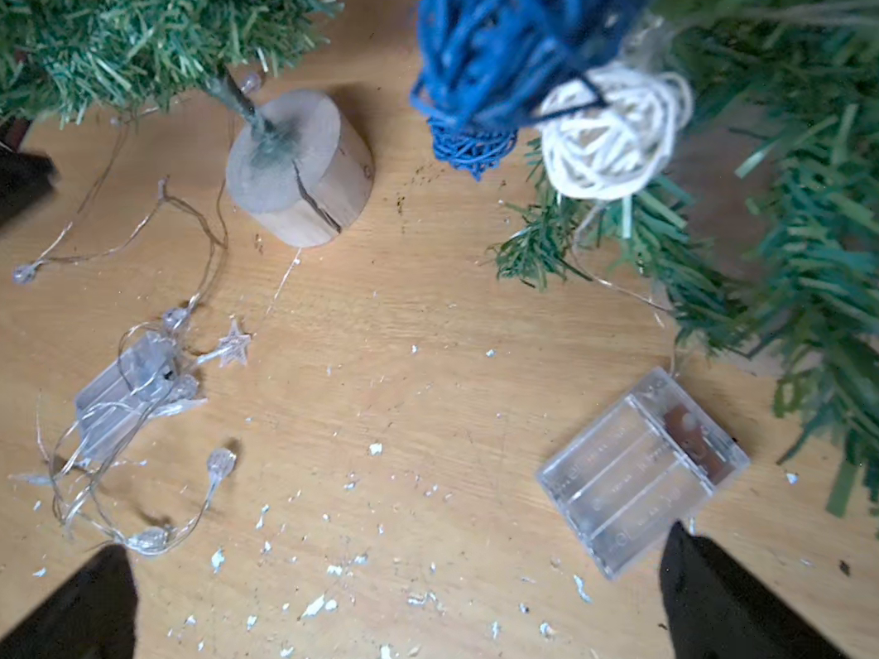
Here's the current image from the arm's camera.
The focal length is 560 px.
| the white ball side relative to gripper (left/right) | right |
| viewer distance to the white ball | 11 cm |
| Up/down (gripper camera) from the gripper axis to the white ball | up |
